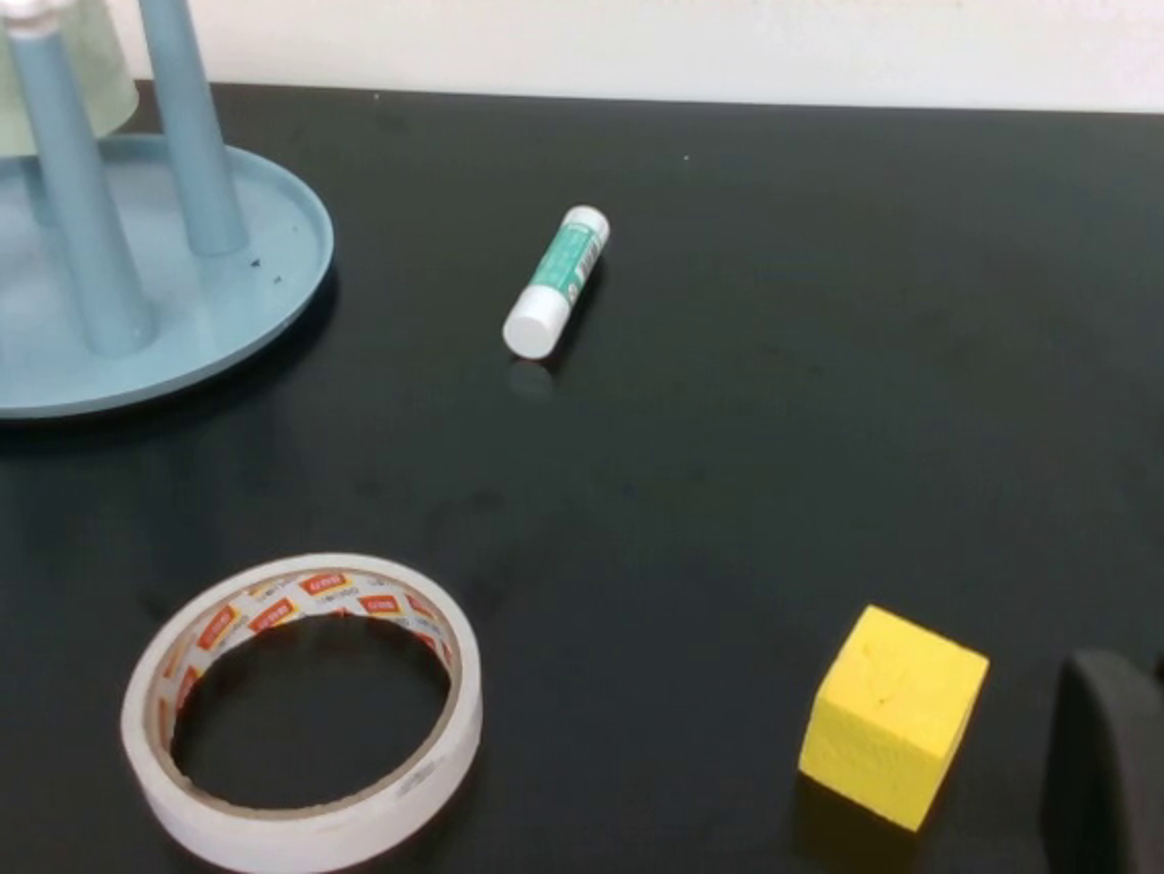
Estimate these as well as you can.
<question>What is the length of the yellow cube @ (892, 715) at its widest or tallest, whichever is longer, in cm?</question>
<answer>5.1 centimeters</answer>
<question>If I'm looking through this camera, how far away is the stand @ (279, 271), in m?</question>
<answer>0.505 meters</answer>
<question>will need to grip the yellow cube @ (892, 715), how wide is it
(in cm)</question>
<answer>3.6 centimeters</answer>
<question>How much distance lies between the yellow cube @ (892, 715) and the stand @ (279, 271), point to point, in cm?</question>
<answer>31.2 centimeters</answer>
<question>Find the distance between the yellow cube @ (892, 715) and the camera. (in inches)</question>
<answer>12.5 inches</answer>
